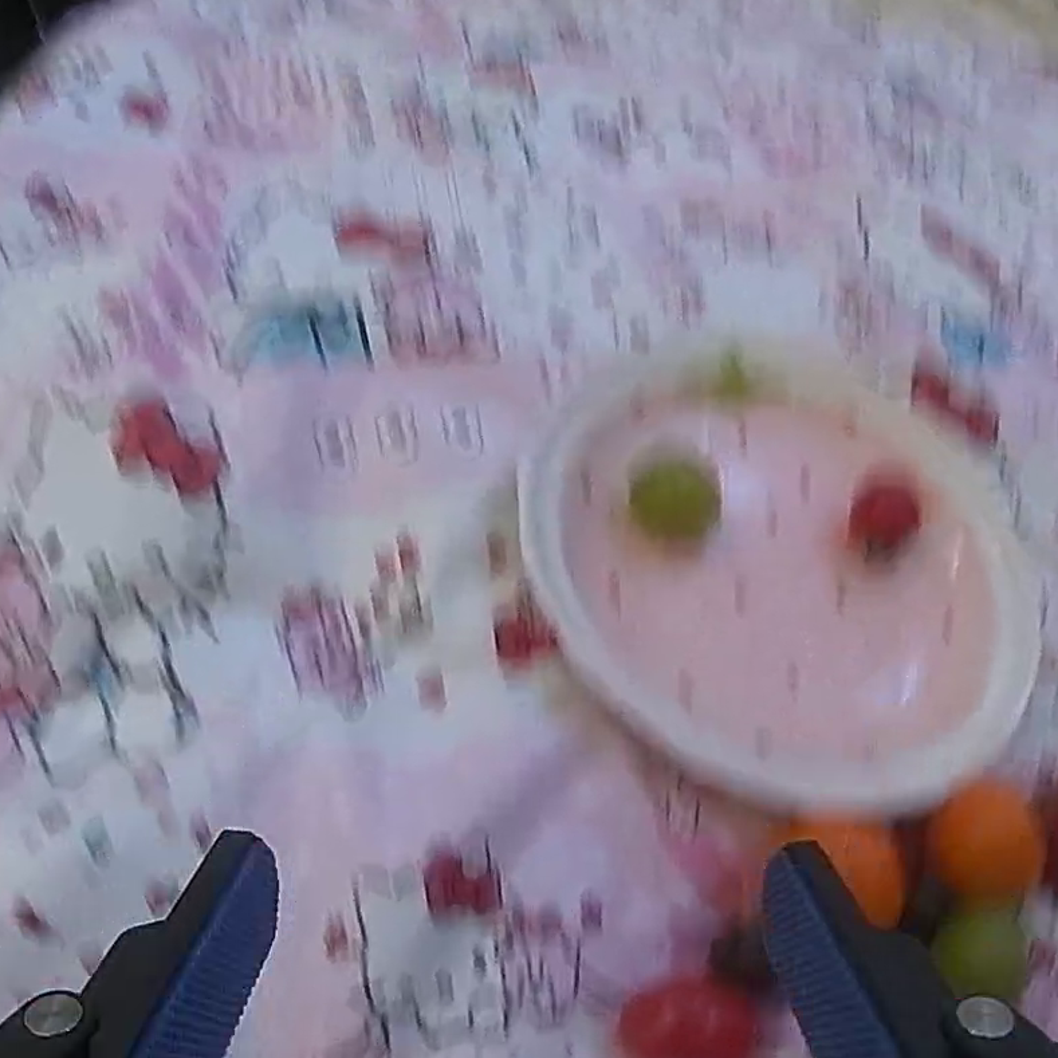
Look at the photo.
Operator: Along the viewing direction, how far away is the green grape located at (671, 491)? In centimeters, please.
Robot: Around 27 cm.
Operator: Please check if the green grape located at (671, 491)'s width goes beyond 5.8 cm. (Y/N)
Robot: N.
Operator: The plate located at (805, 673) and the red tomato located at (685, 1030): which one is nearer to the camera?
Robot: The red tomato.
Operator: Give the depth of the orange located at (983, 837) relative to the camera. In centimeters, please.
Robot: Around 21 cm.
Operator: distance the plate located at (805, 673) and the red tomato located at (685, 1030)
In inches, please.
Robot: Around 5 in.
